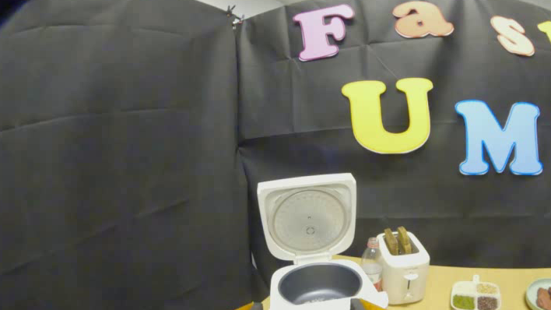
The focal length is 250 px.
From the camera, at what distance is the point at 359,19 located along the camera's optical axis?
3.093 feet

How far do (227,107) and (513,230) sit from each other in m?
1.425

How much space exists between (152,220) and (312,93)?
0.881m

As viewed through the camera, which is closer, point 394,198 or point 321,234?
point 321,234

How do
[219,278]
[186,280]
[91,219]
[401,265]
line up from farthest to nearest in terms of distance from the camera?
1. [219,278]
2. [186,280]
3. [91,219]
4. [401,265]

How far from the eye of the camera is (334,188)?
2.039 feet

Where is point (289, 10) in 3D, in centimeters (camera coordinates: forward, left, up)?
(112.8, -4.9, 89.4)

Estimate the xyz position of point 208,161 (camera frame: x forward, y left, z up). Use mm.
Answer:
(1079, 299, -26)

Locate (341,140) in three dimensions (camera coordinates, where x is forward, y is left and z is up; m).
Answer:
(1.010, -0.270, 0.073)

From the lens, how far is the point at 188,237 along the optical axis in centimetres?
92.5

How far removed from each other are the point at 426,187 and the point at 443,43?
26.50 inches

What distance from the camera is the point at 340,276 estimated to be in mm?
603

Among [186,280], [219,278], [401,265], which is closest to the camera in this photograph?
[401,265]

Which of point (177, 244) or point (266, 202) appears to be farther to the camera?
point (177, 244)

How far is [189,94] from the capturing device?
1036 mm

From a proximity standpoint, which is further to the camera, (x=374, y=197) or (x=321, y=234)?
(x=374, y=197)

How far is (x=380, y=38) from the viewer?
89.8 cm

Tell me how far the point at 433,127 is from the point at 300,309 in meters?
0.830

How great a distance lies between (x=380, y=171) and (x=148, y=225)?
92.7cm

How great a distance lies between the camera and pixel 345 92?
98.4 cm

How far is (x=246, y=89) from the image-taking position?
127.3 centimetres

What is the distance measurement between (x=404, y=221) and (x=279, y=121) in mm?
744

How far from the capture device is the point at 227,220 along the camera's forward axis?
43.82 inches
